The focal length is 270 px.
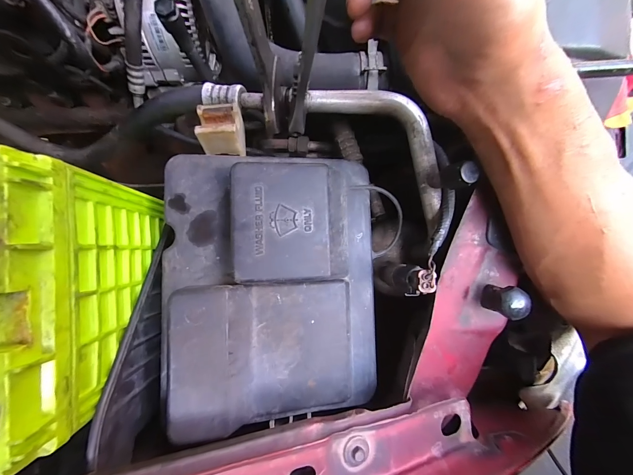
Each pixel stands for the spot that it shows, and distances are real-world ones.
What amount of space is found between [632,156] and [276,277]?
1.261 feet

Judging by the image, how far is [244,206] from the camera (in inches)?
8.53

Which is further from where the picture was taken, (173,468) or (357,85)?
(357,85)

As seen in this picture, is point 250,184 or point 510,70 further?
point 250,184

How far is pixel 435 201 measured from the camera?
0.748 ft

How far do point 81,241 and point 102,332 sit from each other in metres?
0.066

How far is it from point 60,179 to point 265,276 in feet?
0.467

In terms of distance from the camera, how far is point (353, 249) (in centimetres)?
25.8

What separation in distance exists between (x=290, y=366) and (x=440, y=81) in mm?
236

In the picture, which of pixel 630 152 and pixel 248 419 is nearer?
pixel 248 419

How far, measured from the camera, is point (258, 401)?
0.742 feet

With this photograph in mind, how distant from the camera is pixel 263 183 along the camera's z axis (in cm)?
22.1

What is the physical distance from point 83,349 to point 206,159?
168mm

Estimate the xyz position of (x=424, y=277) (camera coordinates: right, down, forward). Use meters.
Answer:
(0.083, 0.031, 0.207)

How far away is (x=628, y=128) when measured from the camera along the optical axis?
277 mm

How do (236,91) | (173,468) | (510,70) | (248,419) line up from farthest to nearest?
(236,91) → (248,419) → (173,468) → (510,70)

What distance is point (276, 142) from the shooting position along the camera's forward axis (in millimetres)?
374

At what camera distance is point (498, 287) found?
23.2 cm

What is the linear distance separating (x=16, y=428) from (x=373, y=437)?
208 millimetres

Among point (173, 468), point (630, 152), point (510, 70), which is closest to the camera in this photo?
point (510, 70)

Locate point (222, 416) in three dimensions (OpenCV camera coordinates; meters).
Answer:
(-0.071, 0.136, 0.204)

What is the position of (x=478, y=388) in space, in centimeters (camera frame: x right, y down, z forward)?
(18.7, 17.5, 31.1)

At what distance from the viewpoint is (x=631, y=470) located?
0.507 ft
